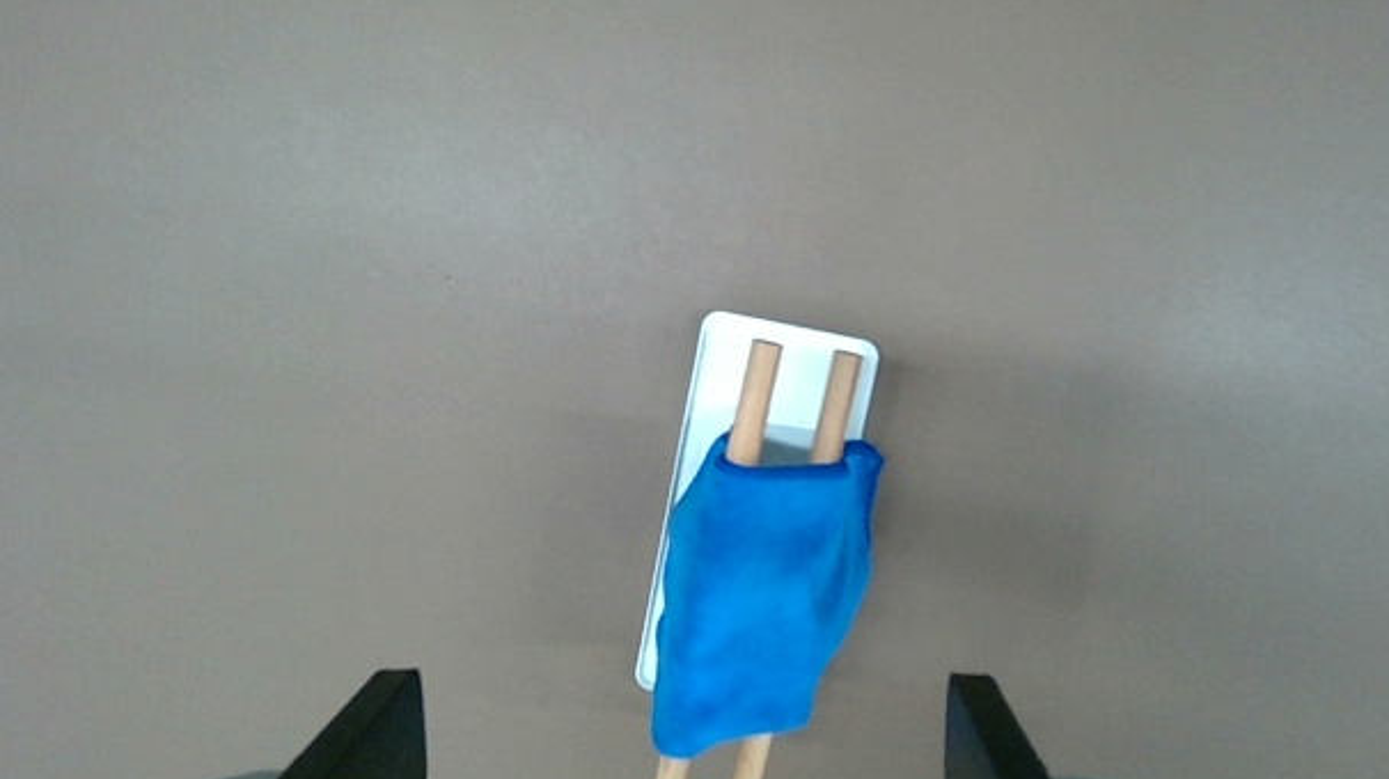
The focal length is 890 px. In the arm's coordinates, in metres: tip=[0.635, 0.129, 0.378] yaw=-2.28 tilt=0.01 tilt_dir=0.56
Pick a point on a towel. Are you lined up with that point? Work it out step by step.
Towel: at (766, 571)
Going straight down, the gripper lands at: (727, 477)
Error right in the image ≈ 0.018 m
Error up in the image ≈ -0.049 m
Image right, in the arm's axes = (cos(yaw), sin(yaw)) = (cos(-2.28), sin(-2.28)) = (-0.651, -0.759)
Image up, in the arm's axes = (-sin(yaw), cos(yaw)) = (0.759, -0.651)
Move = error right * image right + error up * image up = 0.018 * (-0.651, -0.759) + (-0.049) * (0.759, -0.651) = (-0.049, 0.018) m
Goal = tip + move = (0.635, 0.129) + (-0.049, 0.018) = (0.586, 0.147) m
Length of the move = sqrt((-0.049)^2 + 0.018^2) = 0.052 m
Lined up (within 0.02 m)? 0.052 >= 0.02, so no
